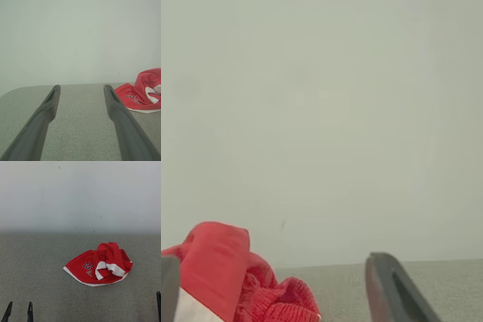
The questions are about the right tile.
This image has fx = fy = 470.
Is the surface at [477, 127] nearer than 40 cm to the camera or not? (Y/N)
N
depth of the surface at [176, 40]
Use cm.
64.2 cm
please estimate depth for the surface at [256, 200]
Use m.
0.671 m
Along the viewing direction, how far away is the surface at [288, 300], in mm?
375 mm
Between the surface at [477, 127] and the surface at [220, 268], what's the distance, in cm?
43.3 cm
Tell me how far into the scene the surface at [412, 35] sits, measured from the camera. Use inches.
24.2 in
